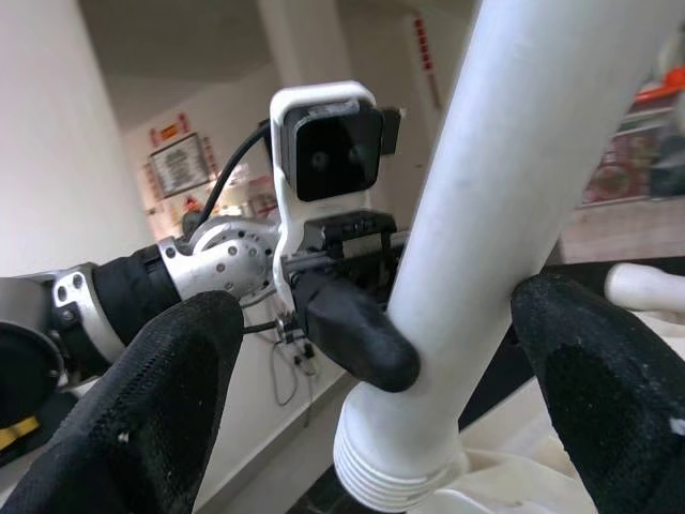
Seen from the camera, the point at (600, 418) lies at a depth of 2.7 inches.
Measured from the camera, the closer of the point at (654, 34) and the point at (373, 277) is the point at (654, 34).
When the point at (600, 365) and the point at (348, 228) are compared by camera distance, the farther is the point at (348, 228).
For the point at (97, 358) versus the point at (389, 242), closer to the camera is the point at (389, 242).
